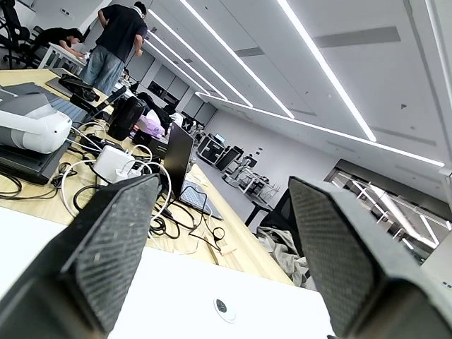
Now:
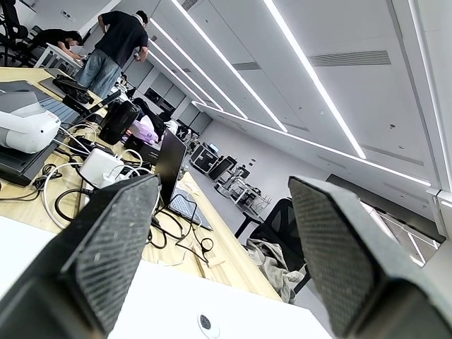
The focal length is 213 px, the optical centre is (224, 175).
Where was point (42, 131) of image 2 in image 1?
[55, 132]
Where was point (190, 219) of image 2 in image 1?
[201, 210]
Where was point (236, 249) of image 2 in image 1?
[247, 237]
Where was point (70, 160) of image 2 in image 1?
[83, 158]
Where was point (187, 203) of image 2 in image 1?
[197, 195]
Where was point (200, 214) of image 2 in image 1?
[211, 204]
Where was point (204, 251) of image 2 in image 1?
[216, 239]
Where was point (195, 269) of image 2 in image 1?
[208, 257]
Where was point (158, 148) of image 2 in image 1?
[166, 142]
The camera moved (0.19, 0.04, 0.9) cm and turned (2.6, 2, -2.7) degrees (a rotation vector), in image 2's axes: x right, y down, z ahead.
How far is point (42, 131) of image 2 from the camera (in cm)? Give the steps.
Match in image 1: (55, 132)
Lens distortion: small
With the camera's turn undone = (55, 132) rotated by (-2.6, -2, 2.7) degrees = (46, 133)
Shift in x = 46 - 42 = 4 px, too small to triangulate
Depth by eye ~ 40.2 cm
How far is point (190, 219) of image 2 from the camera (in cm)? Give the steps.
Match in image 1: (201, 210)
Lens distortion: small
With the camera's turn undone = (201, 210) rotated by (-2.6, -2, 2.7) degrees = (191, 219)
Shift in x = 191 - 190 = 1 px, too small to triangulate
Depth by eye ~ 82.7 cm
